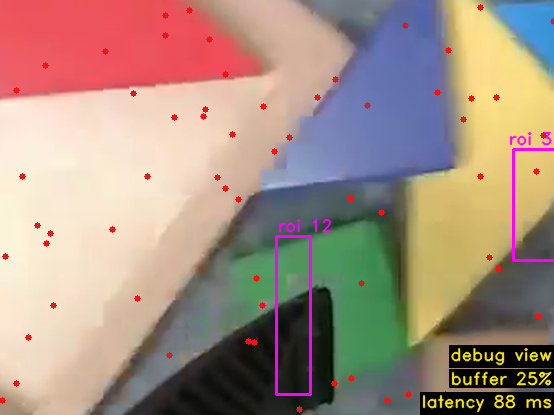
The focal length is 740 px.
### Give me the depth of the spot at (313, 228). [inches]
7.2 inches

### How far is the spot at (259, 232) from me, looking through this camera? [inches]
7.1 inches

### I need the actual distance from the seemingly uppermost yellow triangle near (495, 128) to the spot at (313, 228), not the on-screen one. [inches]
2.0 inches

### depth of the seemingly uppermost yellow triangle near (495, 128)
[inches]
6.8 inches

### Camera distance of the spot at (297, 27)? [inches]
6.7 inches

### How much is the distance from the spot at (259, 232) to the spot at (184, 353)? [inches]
1.4 inches

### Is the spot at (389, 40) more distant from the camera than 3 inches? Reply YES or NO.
YES

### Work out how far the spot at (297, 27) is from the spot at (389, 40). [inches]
0.8 inches

